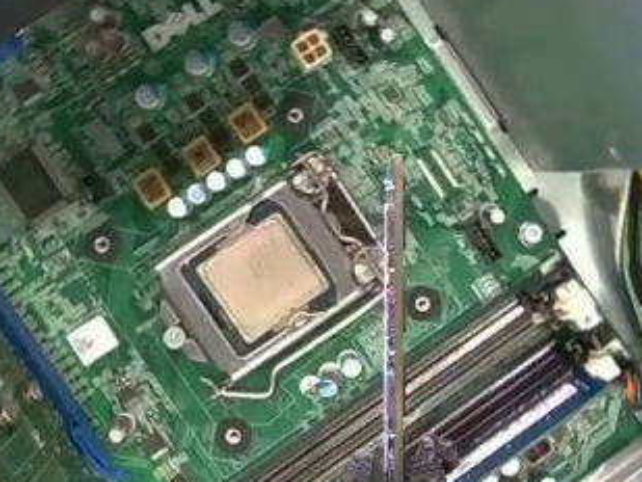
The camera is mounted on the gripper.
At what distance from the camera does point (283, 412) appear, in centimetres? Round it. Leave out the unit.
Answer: 28
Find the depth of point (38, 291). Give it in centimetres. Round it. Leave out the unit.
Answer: 27
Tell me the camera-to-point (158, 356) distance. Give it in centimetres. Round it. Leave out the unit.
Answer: 27
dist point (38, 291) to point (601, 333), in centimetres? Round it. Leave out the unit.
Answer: 18
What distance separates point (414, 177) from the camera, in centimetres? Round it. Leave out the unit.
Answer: 27
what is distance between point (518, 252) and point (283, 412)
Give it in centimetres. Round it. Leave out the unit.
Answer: 9
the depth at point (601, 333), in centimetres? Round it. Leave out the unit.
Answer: 26
